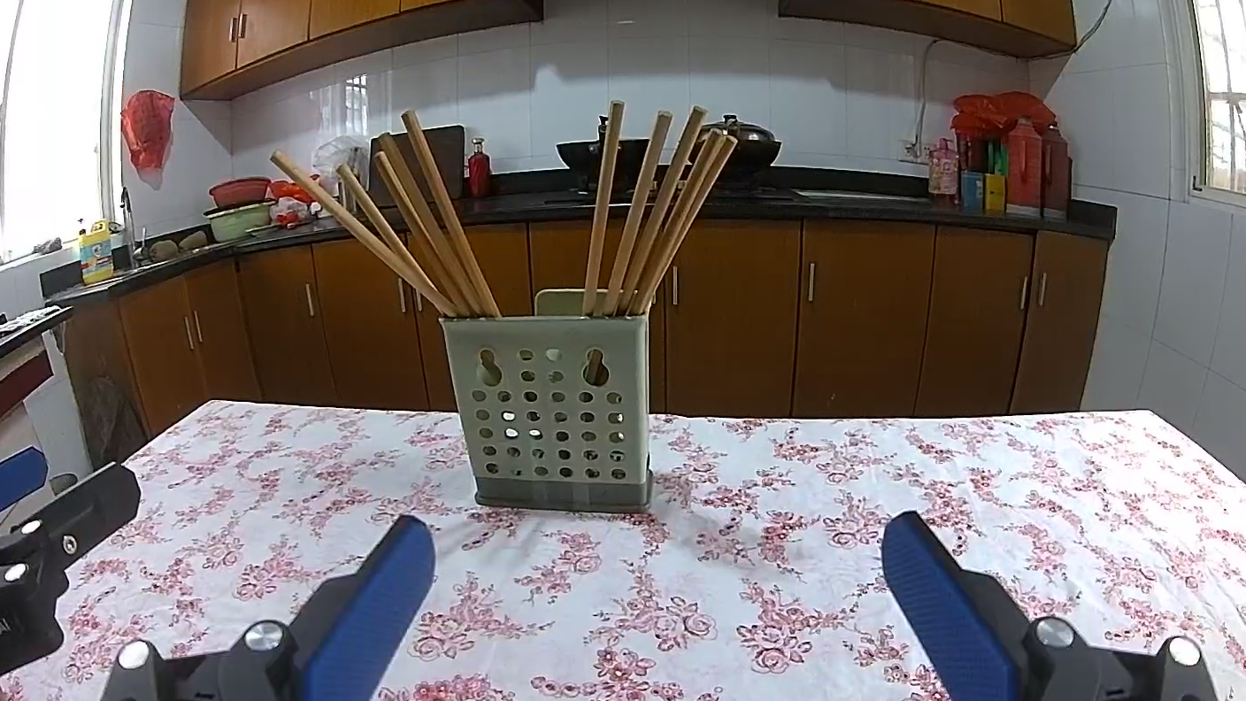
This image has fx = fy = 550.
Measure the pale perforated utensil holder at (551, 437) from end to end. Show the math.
Physical span ≈ 15.3 cm
Endpoints: (543, 291), (548, 508)
Apparent span = √((548 - 543)² + (508 - 291)²) = 217 px
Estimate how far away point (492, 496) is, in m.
0.375
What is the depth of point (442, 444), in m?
0.447
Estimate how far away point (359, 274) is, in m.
1.466
